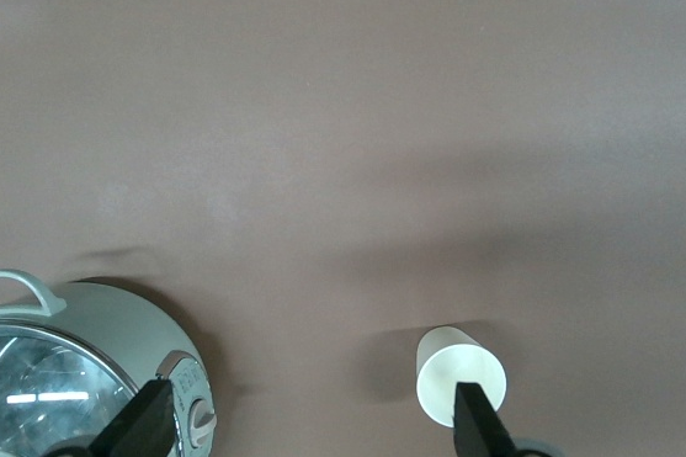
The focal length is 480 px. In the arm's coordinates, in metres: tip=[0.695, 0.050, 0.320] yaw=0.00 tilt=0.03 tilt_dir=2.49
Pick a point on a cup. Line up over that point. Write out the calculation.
Cup: at (451, 357)
Spot straight below the gripper: (341, 265)
Error right in the picture ≈ 0.096 m
Error up in the picture ≈ -0.070 m
Picture right, in the arm's axes = (cos(yaw), sin(yaw)) = (cos(0.00), sin(0.00)) = (1.000, 0.000)
Picture up, in the arm's axes = (-sin(yaw), cos(yaw)) = (0.000, 1.000)
Move = error right * picture right + error up * picture up = 0.096 * (1.000, 0.000) + (-0.070) * (0.000, 1.000) = (0.096, -0.070) m
Target = tip + move = (0.695, 0.050) + (0.096, -0.070) = (0.791, -0.020) m
Distance to move = sqrt(0.096^2 + (-0.070)^2) = 0.119 m
Lined up already (within 0.02 m)? 0.119 >= 0.02, so no
